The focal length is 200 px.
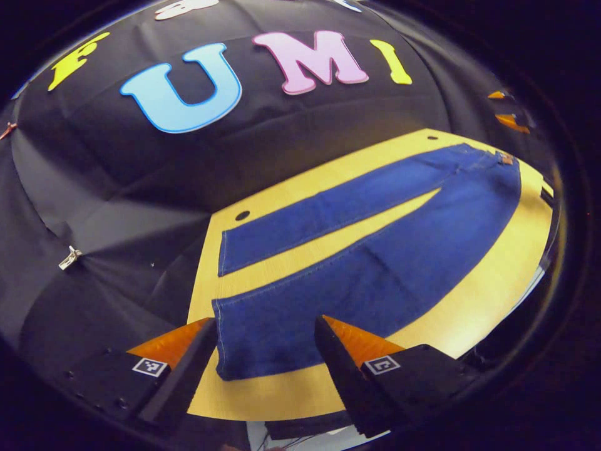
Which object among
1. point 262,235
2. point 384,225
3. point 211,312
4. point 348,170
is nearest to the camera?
point 211,312

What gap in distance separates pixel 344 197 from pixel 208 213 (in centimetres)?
50.1

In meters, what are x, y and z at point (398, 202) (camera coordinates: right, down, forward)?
(0.235, -0.061, 0.434)

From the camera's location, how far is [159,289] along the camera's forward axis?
1.803ft

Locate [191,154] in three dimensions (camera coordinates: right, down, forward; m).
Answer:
(-0.326, -0.257, 0.518)

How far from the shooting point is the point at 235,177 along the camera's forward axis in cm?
64.4

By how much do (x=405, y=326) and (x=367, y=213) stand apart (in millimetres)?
293

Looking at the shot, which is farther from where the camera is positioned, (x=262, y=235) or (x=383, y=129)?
(x=383, y=129)

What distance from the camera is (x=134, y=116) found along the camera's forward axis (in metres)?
0.345

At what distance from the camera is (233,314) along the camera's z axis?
0.312 meters

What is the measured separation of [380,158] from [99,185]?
3.204 ft

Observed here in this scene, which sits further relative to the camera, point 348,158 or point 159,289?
point 348,158

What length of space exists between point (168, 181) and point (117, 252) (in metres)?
0.332

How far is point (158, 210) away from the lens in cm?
56.3

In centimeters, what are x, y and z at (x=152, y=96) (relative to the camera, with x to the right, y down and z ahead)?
(-39.4, -43.6, 33.5)

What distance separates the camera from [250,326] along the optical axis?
0.284m

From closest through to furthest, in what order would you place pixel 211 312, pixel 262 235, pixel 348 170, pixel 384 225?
pixel 211 312 → pixel 384 225 → pixel 262 235 → pixel 348 170

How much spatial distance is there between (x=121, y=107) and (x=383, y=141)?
3.206ft

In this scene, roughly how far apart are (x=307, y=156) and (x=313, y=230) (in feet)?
1.233

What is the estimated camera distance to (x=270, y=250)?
1.419 ft

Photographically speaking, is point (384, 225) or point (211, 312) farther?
point (384, 225)

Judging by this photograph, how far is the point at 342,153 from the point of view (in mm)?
726

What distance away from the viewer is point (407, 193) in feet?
1.463
